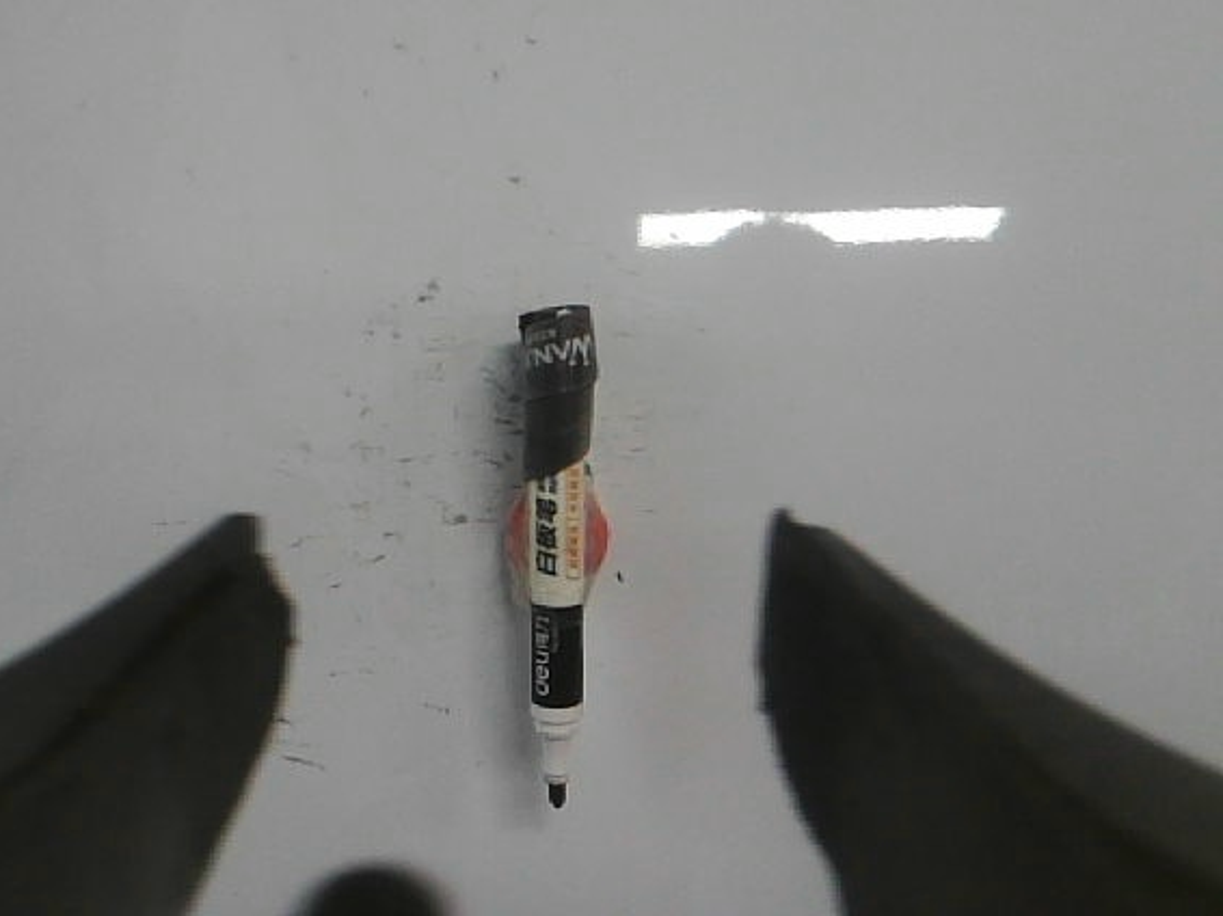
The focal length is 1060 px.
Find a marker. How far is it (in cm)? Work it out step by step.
Position in the image: (554, 571)
Edge pixels: (508, 556), (606, 556)
Size in pixels = 606 − 508 = 98 px
Physical size ≈ 2.8 cm
Distance from the camera = focal length × physical size ÷ size in pixels = 1060 × 2.8 ÷ 98 = 30.3 cm
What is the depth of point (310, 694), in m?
0.320
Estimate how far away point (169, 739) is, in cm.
8.9
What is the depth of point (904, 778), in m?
0.088
